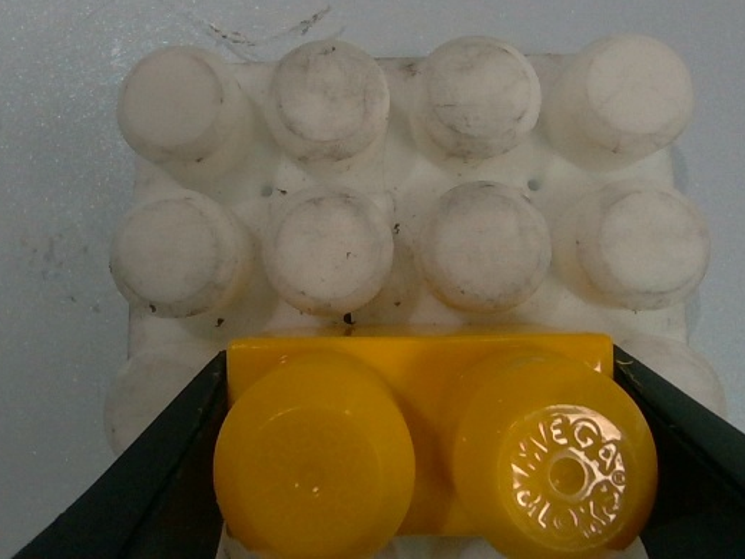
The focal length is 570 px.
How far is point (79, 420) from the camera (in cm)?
14.6
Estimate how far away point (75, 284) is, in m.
0.151
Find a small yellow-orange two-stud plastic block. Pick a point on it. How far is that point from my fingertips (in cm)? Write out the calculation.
Where the fingertips would meet: at (396, 342), depth ≈ 10.2 cm
Small yellow-orange two-stud plastic block: at (505, 437), depth ≈ 6.9 cm
Forward = object depth - fingertip depth = 6.9 - 10.2 = -3.3 cm
Right of the fingertips ≈ 1.0 cm
Down from the fingertips ≈ 0.5 cm
Distance = sqrt(forward^2 + right^2 + down^2) = sqrt((-3.3)^2 + 1.0^2 + 0.5^2) = 3.5 cm
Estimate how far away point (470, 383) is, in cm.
7.9
